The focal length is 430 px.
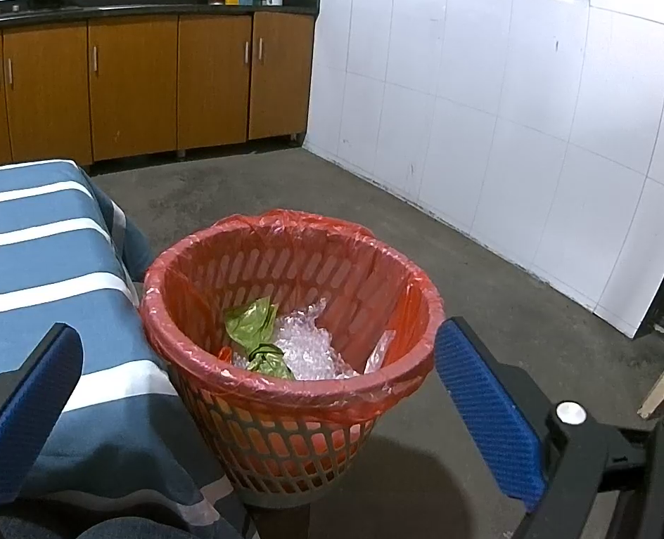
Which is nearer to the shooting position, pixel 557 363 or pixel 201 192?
pixel 557 363

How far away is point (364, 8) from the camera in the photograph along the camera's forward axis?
5.625ft

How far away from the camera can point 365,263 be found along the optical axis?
500 millimetres

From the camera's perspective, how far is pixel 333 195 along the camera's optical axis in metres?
1.851

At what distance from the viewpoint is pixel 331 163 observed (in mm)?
2217

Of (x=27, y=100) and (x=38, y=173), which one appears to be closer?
(x=38, y=173)

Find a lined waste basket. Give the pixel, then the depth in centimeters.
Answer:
(296, 406), 29.0 centimeters

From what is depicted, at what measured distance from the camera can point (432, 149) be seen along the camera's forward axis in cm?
167.9

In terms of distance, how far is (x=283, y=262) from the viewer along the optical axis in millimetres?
522

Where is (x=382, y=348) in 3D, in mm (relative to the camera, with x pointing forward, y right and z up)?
(462, 56, -86)

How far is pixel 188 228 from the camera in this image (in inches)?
57.32

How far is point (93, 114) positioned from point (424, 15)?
1.465m

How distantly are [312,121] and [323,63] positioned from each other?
333 mm

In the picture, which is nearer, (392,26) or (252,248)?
(252,248)

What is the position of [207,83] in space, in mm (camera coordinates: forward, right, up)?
(1823, -570, 861)

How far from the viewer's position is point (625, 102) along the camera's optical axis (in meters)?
1.016

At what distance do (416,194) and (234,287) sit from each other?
1440 mm

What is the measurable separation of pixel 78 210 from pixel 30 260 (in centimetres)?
12.2
